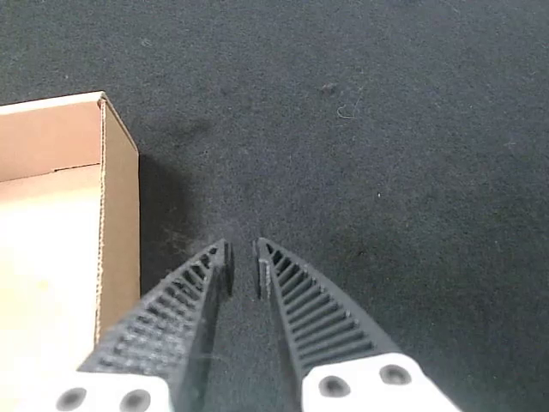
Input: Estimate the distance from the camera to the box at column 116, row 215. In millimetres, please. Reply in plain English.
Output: The box at column 116, row 215 sits about 178 mm away.
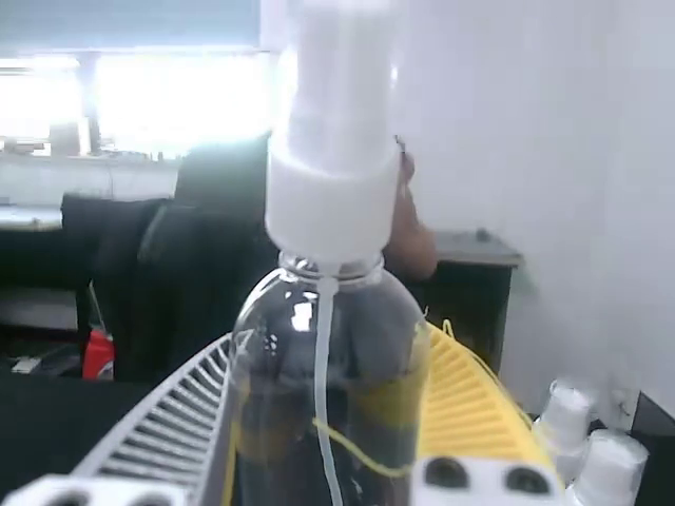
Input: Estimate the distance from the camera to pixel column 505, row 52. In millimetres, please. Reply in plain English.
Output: Pixel column 505, row 52 sits about 1682 mm away.
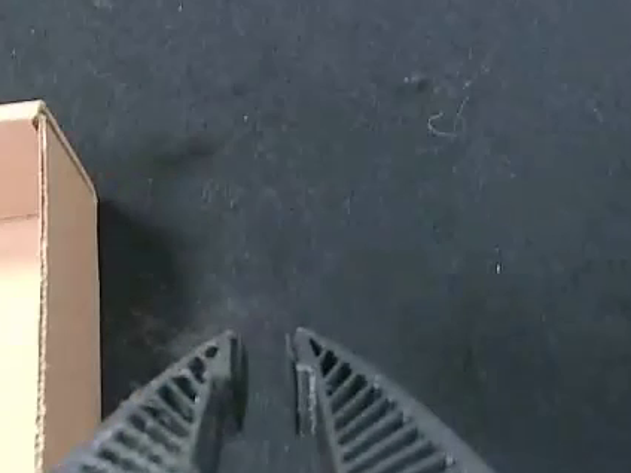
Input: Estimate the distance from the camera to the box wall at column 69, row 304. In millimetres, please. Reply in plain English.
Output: The box wall at column 69, row 304 sits about 194 mm away.
